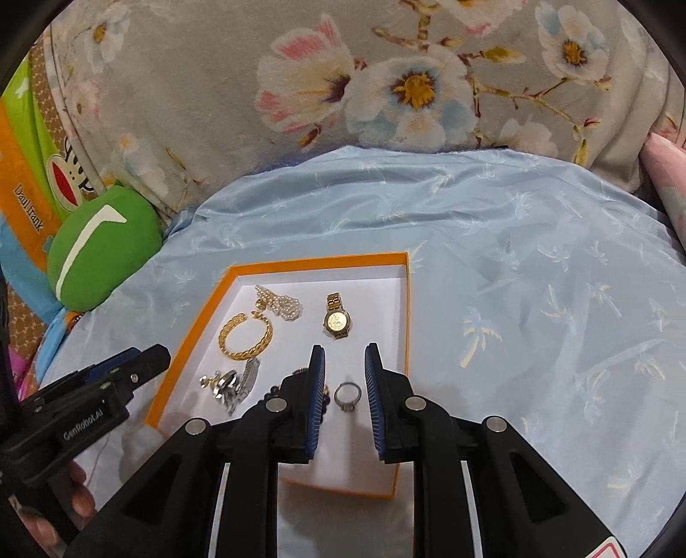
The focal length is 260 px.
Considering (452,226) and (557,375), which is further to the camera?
(452,226)

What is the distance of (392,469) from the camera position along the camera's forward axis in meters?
0.14

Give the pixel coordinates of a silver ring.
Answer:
[347, 397]

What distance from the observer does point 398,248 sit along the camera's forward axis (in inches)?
11.97

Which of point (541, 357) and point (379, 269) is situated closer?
point (541, 357)

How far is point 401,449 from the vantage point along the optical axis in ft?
0.21

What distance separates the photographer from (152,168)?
433mm

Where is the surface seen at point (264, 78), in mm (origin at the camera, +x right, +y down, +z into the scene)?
(-128, -334, 310)

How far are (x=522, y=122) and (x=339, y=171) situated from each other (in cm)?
34.0

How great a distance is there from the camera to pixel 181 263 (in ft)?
1.32

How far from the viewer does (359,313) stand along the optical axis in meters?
0.24

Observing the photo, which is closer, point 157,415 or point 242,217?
point 157,415

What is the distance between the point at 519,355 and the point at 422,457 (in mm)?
162

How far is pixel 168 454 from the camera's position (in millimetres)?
50

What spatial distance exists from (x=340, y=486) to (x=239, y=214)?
17.15 inches

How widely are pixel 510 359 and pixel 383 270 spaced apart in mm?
147

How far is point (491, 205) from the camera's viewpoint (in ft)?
0.96

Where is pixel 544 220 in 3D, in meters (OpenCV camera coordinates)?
(0.253, -0.086, 0.258)
